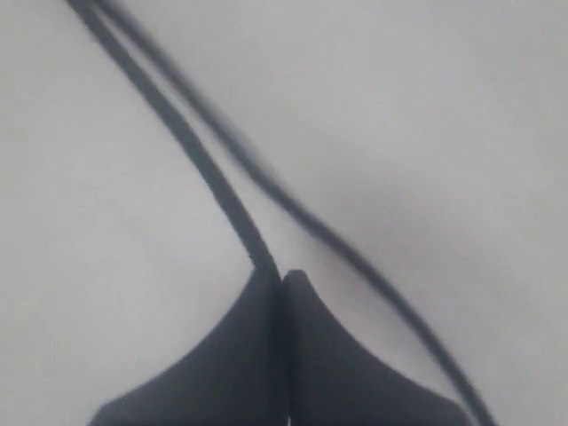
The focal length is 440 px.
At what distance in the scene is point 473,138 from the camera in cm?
19.1

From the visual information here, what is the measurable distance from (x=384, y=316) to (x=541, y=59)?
0.424ft

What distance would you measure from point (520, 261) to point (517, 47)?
0.299 ft

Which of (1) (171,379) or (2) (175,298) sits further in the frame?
(2) (175,298)

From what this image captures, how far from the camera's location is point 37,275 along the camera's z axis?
21.8cm

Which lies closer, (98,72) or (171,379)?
(171,379)

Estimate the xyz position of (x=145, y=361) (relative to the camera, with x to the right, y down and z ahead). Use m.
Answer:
(-0.065, 0.080, 0.209)

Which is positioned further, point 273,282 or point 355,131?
point 355,131

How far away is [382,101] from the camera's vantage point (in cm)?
19.6

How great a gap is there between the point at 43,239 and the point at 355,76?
17.0 cm

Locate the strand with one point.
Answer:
(213, 183)

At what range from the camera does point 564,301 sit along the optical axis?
0.610 ft

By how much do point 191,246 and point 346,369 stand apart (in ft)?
0.488

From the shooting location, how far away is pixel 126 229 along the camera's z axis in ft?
0.695

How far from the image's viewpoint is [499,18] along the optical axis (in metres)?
0.190

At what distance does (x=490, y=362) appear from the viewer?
189 mm

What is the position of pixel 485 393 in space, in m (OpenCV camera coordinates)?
(0.087, 0.086, 0.189)

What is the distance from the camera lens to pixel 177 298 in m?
0.208
